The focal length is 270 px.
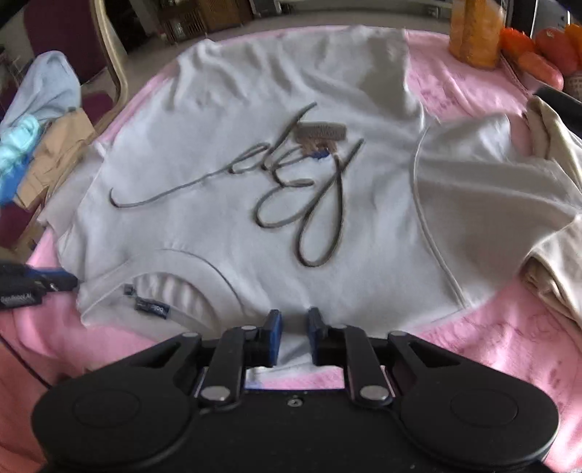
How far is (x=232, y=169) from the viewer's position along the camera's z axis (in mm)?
223

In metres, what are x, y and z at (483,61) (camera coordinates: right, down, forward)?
(0.283, -0.292, 0.260)

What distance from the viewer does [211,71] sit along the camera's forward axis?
1.111ft

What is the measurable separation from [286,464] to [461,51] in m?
0.487

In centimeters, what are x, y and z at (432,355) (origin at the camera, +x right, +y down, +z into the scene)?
(4.2, 3.2, 7.4)

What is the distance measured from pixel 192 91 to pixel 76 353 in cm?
35.3

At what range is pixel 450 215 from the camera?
0.167 meters

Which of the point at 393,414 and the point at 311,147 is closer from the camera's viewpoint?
the point at 393,414

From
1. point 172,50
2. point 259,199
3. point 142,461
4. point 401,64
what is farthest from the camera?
point 172,50

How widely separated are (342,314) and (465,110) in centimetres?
26.7

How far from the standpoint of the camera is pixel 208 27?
161.9cm

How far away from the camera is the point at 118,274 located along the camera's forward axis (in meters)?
0.179

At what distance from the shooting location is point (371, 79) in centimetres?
27.0

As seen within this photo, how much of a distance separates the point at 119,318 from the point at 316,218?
161mm

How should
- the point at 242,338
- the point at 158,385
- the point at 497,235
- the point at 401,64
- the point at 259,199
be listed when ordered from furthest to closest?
the point at 401,64
the point at 259,199
the point at 497,235
the point at 242,338
the point at 158,385

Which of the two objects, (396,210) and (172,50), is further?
(172,50)

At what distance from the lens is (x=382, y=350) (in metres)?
0.085

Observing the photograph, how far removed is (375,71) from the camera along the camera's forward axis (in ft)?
0.910

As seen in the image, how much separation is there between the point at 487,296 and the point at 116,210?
0.316 meters

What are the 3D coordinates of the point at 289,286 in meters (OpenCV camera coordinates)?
(-0.004, 0.019, 0.161)

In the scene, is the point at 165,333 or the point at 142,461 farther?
the point at 165,333

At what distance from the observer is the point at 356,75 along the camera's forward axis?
0.279 meters

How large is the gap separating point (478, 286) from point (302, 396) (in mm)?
148
